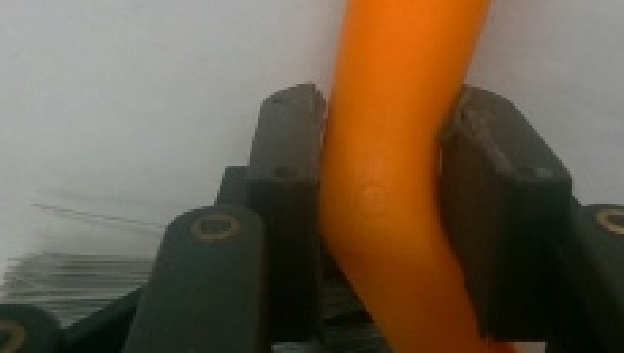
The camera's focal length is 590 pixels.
Which lies at the greater depth: the bristles at 90,278 or the brush handle at 430,20?
1. the brush handle 2. the bristles
-> 2. the bristles
Is it more than 4 centimetres from the camera to point 459,332?
1. Yes 2. No
-> 1. Yes
Checking: how far is point 470,28 from the brush handle at 430,20 (cm)?
-> 0.7 centimetres
Compare the depth of point 609,156 and point 367,196. Which is farther?
1. point 367,196 2. point 609,156
-> 2. point 609,156
distance from camera to point 443,39?
1. 8.3 centimetres 2. 15.9 centimetres 3. 30.3 centimetres
-> 1. 8.3 centimetres
What's the camera depth reading for point 470,28?
1. 12.6 centimetres 2. 5.9 centimetres 3. 8.6 centimetres
-> 3. 8.6 centimetres
